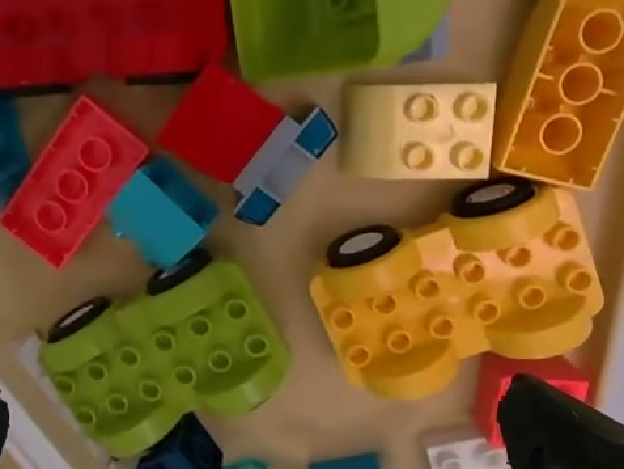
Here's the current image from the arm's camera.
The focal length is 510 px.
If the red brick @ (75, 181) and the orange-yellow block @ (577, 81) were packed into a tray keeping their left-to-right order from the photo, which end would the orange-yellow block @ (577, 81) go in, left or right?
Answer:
right
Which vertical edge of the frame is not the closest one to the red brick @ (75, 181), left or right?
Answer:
right
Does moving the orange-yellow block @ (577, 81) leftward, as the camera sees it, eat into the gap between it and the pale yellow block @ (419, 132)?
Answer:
yes
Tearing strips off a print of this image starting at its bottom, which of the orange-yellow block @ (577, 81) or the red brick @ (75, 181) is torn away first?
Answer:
the red brick
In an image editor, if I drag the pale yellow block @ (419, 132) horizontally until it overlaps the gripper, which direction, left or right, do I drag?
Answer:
left
